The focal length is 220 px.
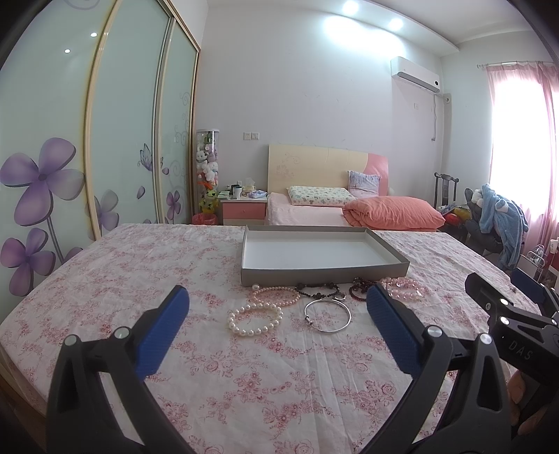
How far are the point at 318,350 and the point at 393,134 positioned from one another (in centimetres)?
292.7

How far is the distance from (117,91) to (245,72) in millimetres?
1656

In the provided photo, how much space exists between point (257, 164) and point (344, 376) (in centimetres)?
237.2

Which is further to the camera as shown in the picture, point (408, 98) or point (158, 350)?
point (408, 98)

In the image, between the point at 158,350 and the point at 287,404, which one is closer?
the point at 158,350

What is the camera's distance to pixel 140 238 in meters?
0.493

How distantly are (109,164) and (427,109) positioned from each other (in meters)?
3.680

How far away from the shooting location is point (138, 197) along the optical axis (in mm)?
1246

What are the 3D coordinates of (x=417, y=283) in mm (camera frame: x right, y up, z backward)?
(271, -109, -347)

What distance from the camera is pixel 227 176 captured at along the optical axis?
2.376 meters

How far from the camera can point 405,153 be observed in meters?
2.447

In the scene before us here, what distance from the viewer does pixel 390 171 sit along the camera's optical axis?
251.5 cm

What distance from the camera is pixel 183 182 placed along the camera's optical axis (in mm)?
2084

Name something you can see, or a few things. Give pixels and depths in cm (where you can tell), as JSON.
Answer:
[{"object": "thin silver bangle", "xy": [327, 316]}, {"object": "white pearl bracelet", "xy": [254, 319]}, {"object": "shallow grey tray", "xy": [325, 271], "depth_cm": 34.8}, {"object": "pink pearl strand", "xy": [276, 296]}, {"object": "orange quilt", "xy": [391, 213], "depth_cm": 130.6}, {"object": "pink chunky bead bracelet", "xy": [405, 288]}]

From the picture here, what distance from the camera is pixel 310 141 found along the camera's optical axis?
7.632ft

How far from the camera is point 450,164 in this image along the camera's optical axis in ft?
7.691

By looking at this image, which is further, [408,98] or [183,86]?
[408,98]

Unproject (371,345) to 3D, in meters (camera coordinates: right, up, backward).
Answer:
(0.121, -0.152, -0.230)
